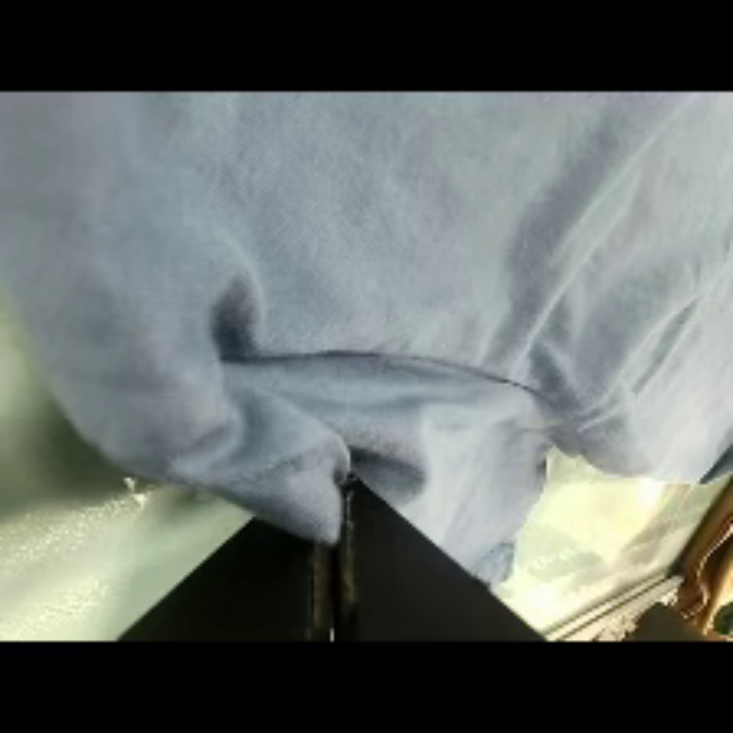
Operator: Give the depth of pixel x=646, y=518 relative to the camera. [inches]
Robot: 19.9 inches or so.
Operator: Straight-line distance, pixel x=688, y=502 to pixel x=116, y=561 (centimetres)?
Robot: Approximately 53.8 centimetres.
